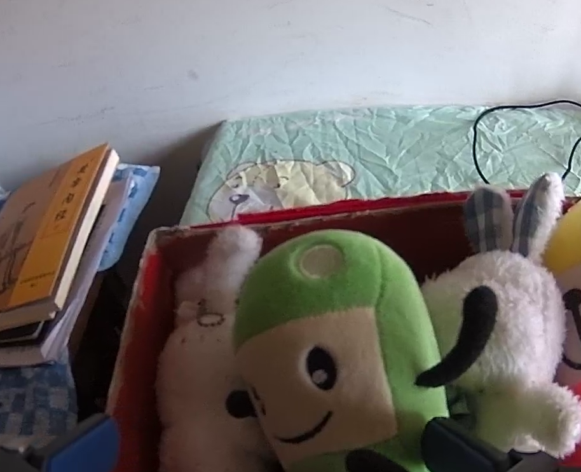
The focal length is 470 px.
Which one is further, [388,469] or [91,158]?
[91,158]

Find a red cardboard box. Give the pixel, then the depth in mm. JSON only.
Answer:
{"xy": [313, 213], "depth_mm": 252}

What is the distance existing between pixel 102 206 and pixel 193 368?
39.2cm

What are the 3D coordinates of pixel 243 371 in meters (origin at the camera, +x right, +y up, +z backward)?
(-0.016, -0.047, -0.160)

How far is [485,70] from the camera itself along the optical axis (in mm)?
558

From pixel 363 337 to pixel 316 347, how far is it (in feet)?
0.049

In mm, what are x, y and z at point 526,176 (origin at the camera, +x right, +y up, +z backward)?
(252, 71, -464)

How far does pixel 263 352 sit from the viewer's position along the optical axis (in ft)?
0.500

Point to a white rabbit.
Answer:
(503, 321)

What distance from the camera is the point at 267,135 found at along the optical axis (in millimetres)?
582

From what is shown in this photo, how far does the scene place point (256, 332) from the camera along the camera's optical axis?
0.510 feet

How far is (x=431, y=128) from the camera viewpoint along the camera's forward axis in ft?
1.815

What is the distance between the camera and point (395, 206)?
24.7 cm

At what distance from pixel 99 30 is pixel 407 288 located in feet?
1.857

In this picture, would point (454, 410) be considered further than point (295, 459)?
Yes

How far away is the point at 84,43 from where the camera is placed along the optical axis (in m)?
0.556

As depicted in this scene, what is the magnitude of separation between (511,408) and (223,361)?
121 millimetres

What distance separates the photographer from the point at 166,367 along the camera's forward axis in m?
0.209

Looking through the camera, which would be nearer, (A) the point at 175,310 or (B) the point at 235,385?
(B) the point at 235,385
